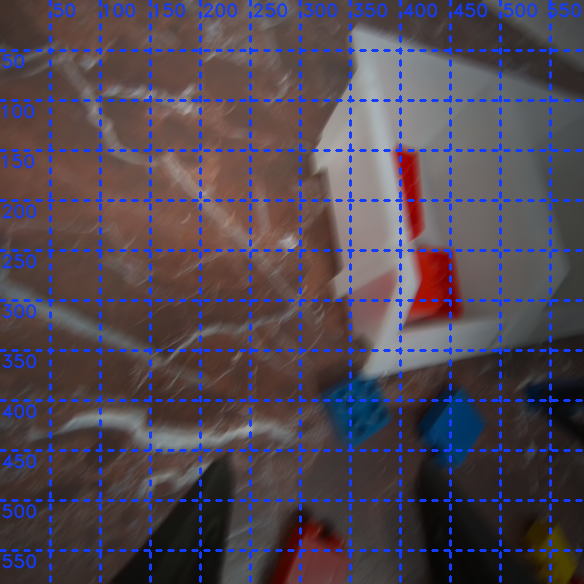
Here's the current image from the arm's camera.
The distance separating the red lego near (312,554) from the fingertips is 0.11 meters.
